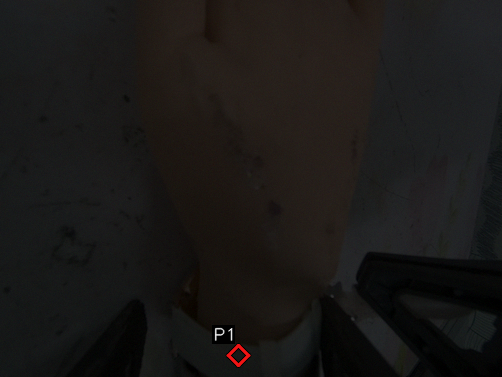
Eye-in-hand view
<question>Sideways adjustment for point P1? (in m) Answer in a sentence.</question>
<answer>The horizontal offset in the image from the tool tip to point P1 is 0.002 metres to the right.</answer>
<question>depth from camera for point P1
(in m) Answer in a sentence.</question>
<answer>The camera sees point P1 at a depth of 0.078 metres.</answer>
